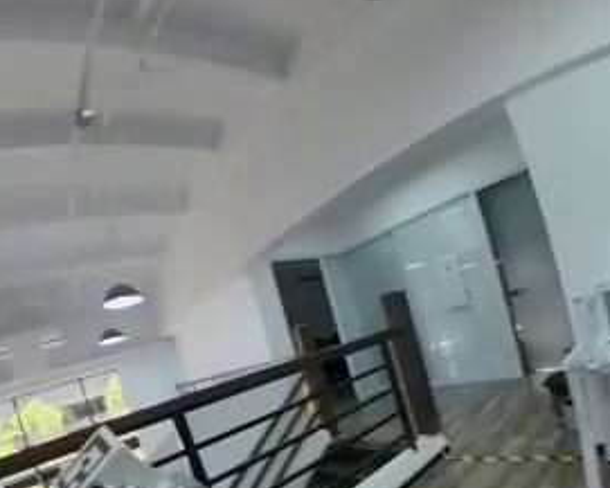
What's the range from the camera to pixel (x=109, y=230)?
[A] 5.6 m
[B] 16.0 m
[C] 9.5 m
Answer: A
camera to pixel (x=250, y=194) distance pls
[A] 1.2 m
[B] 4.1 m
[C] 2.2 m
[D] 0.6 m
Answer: B
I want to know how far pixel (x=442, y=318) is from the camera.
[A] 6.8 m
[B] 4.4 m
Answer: B
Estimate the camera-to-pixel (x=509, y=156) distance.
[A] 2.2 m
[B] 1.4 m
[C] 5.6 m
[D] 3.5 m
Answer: D
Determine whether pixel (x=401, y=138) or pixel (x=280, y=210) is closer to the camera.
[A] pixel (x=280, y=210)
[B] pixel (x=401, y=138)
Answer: B
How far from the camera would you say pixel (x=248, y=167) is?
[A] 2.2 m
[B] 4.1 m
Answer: B
